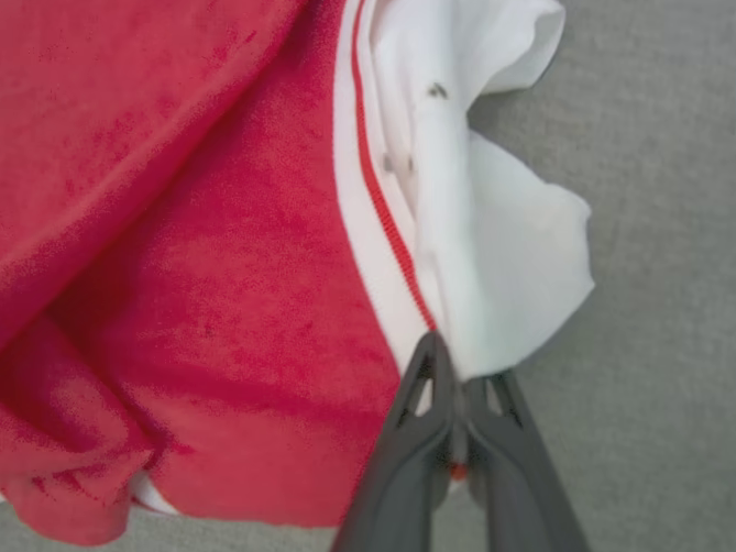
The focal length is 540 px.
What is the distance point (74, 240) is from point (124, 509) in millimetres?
82

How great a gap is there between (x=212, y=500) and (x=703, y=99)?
0.625 ft

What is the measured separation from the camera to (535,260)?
0.441ft

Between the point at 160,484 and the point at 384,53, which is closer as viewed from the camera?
the point at 384,53

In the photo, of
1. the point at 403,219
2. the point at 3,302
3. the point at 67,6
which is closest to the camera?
the point at 403,219

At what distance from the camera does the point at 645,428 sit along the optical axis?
0.143 meters

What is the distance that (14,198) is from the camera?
0.178 metres

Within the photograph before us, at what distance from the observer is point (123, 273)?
18.2cm

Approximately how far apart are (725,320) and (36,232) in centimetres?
20.3

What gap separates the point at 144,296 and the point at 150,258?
0.012 metres

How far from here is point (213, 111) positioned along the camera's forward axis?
0.567 ft

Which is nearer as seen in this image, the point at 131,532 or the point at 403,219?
the point at 403,219

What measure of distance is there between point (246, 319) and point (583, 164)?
4.41 inches

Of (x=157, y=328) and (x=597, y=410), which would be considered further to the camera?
(x=157, y=328)

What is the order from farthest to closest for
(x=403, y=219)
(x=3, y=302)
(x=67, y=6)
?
(x=67, y=6) → (x=3, y=302) → (x=403, y=219)

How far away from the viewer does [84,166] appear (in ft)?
0.580

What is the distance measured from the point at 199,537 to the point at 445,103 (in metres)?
0.147

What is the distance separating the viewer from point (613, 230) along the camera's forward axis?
15.2cm

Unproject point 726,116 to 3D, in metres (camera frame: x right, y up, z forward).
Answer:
(0.108, 0.049, 0.151)

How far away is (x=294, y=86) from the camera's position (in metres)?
0.176

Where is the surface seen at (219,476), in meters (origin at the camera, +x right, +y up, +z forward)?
(-0.043, -0.059, 0.161)

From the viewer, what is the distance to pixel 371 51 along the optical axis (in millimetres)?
144

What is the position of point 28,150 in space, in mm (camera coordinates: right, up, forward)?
(-103, 38, 182)
